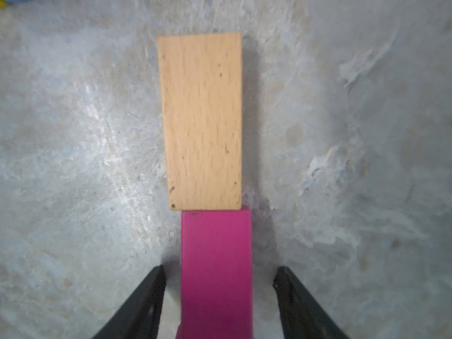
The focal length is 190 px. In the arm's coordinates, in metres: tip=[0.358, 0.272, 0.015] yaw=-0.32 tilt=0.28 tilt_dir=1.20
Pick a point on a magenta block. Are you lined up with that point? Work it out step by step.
Magenta block: at (216, 270)
Going straight down, the gripper lands at: (224, 278)
Gap right in the picture ≈ -0.004 m
Gap up in the picture ≈ 0.015 m
Picture right, in the arm's axes = (cos(yaw), sin(yaw)) = (cos(-0.32), sin(-0.32)) = (0.949, -0.315)
Picture up, in the arm's axes = (-sin(yaw), cos(yaw)) = (0.315, 0.949)
Move = gap right · picture right + gap up · picture up = -0.004 · (0.949, -0.315) + 0.015 · (0.315, 0.949) = (0.001, 0.015) m
New position = tip + move = (0.358, 0.272) + (0.001, 0.015) = (0.359, 0.287) m
Length of the move = √(0.001² + 0.015²) = 0.015 m
Lined up (within 0.02 m)? 0.015 < 0.02, so yes
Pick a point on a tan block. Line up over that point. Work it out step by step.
Tan block: at (201, 120)
Going straight down, the gripper lands at: (224, 278)
Gap right in the picture ≈ -0.010 m
Gap up in the picture ≈ 0.071 m
Picture right, in the arm's axes = (cos(yaw), sin(yaw)) = (cos(-0.32), sin(-0.32)) = (0.949, -0.315)
Picture up, in the arm's axes = (-sin(yaw), cos(yaw)) = (0.315, 0.949)
Move = gap right · picture right + gap up · picture up = -0.010 · (0.949, -0.315) + 0.071 · (0.315, 0.949) = (0.013, 0.071) m
New position = tip + move = (0.358, 0.272) + (0.013, 0.071) = (0.371, 0.343) m
Length of the move = √(0.013² + 0.071²) = 0.072 m
Lined up to begin with (within 0.02 m)? 0.072 ≥ 0.02, so no
